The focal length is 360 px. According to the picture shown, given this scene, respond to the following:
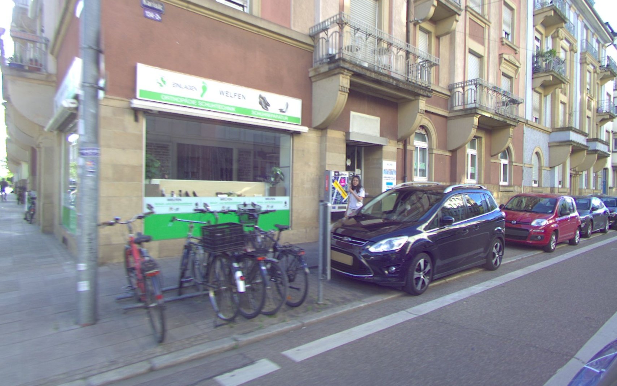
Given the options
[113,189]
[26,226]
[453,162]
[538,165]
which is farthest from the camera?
[538,165]

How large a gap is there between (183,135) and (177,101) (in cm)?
461

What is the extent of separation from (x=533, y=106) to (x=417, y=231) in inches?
714

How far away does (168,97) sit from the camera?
6763mm

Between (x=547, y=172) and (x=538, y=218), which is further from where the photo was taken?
(x=547, y=172)

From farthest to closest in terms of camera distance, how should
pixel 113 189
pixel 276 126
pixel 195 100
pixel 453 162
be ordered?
pixel 453 162 > pixel 276 126 > pixel 195 100 > pixel 113 189

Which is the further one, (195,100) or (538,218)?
(538,218)

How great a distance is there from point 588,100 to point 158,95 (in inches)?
1174

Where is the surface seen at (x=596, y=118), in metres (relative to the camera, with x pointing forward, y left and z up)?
(27.18, -21.84, 5.41)

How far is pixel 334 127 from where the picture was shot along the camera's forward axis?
942cm

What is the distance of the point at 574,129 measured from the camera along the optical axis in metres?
20.8

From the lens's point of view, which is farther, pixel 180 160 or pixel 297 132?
pixel 180 160

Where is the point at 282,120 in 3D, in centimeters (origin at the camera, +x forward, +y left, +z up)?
(855, 61, 167)

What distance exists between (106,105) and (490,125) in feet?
48.4

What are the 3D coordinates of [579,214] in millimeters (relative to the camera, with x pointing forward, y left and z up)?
(10951, -8258, -623)

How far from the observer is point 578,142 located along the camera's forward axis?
21040 millimetres

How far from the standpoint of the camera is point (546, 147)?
20.8 m

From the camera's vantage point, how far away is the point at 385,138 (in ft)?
34.6

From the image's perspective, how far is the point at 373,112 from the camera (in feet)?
34.2

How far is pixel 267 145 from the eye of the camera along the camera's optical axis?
1386 cm

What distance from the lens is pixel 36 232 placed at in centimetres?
977

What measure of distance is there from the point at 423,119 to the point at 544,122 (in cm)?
1206

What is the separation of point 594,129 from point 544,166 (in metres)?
10.7
